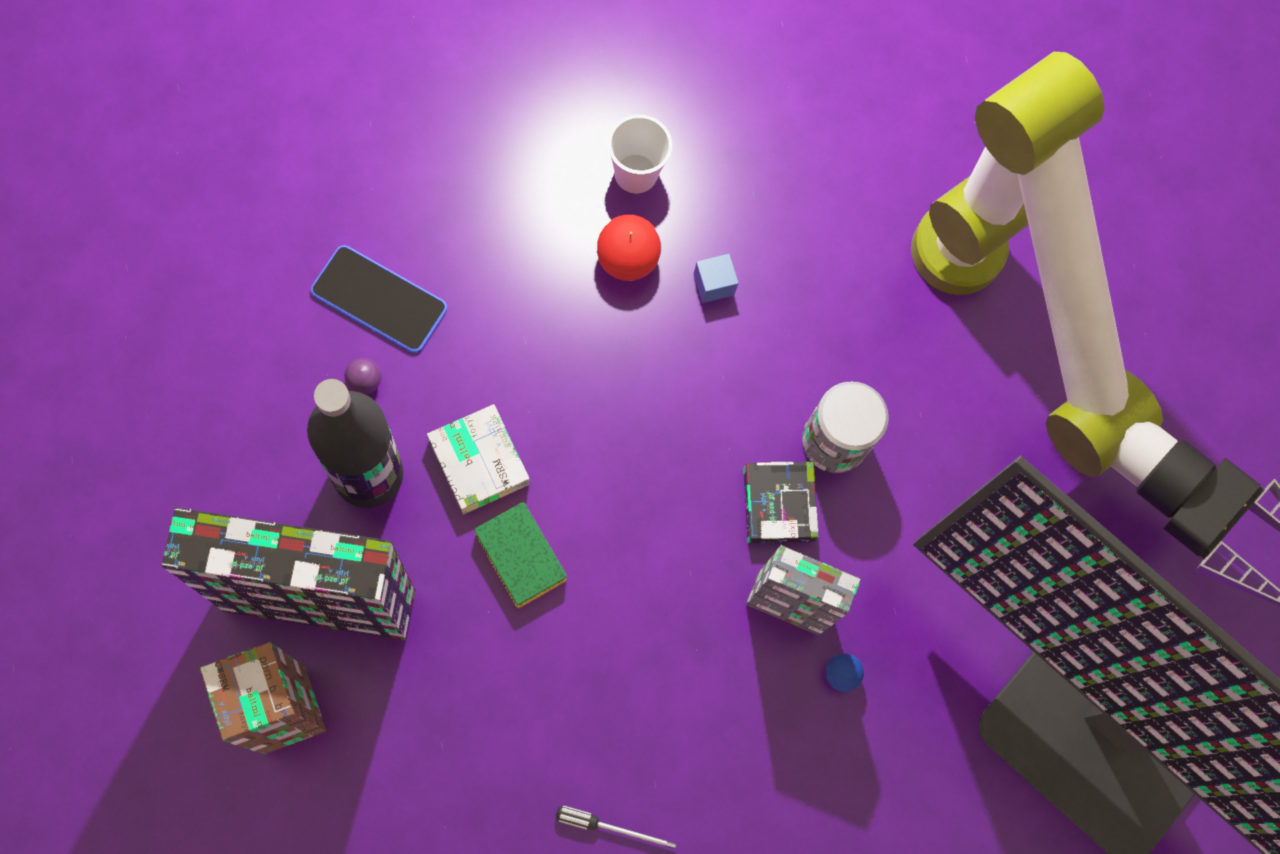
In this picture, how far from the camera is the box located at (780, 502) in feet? 5.4
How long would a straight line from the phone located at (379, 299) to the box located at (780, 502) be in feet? 1.6
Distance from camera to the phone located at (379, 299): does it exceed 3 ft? yep
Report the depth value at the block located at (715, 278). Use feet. 5.6
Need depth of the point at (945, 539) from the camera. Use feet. 4.9
